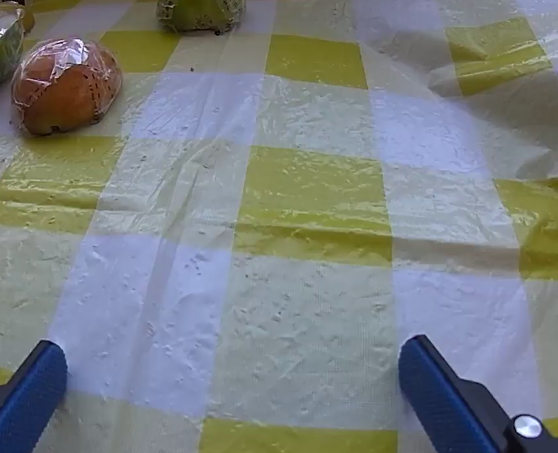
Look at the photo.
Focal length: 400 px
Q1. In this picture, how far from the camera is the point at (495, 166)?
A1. The depth is 0.177m.

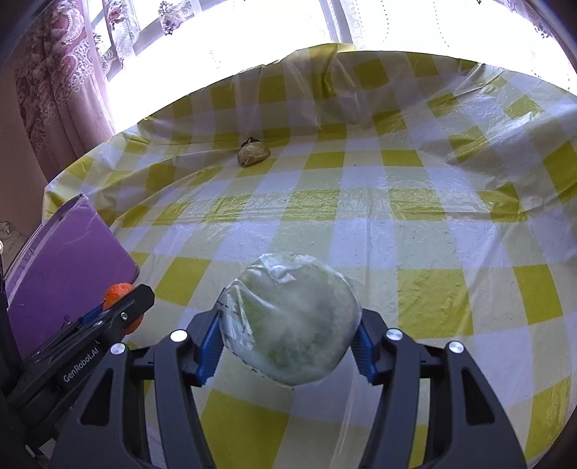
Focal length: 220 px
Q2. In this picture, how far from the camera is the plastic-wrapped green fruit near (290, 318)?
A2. The depth is 0.088m.

